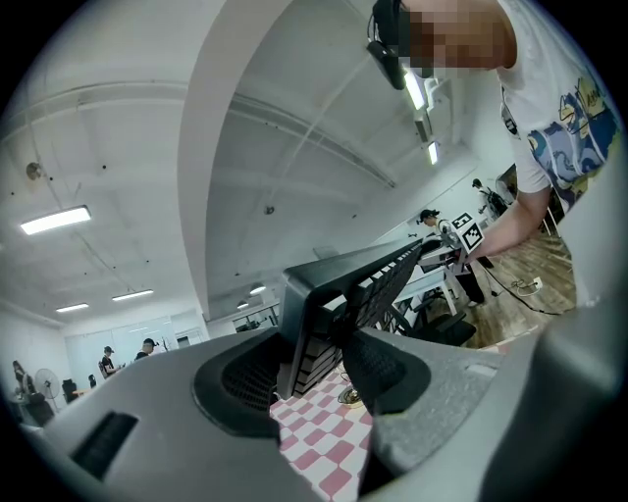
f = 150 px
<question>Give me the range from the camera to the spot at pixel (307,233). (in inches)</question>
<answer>The camera is 199.2 inches from the spot at pixel (307,233).</answer>
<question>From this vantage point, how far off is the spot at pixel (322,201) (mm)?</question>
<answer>Approximately 4047 millimetres.</answer>
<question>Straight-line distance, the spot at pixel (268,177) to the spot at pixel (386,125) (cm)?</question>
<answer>Straight line: 277.9 centimetres.</answer>
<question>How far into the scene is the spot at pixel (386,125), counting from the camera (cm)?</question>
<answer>I'd estimate 247.4 centimetres.</answer>
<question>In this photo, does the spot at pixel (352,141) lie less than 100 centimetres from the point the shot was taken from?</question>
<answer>no</answer>
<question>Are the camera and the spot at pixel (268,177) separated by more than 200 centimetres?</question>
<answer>yes</answer>
